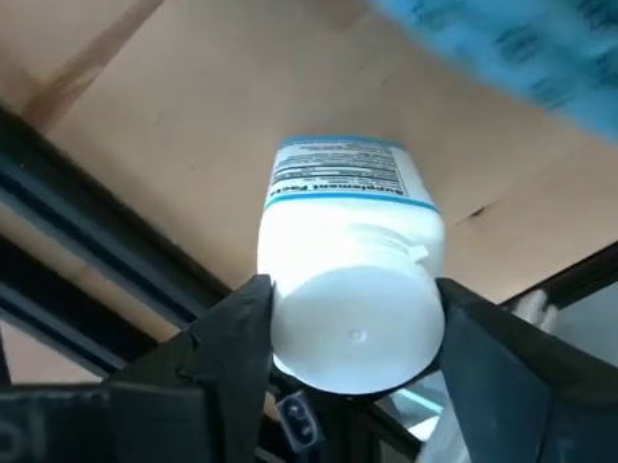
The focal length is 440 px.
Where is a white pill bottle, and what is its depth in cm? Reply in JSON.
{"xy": [350, 228], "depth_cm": 10.0}
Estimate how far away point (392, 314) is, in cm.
9.2
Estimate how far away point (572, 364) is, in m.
0.07
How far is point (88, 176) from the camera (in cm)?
16.5
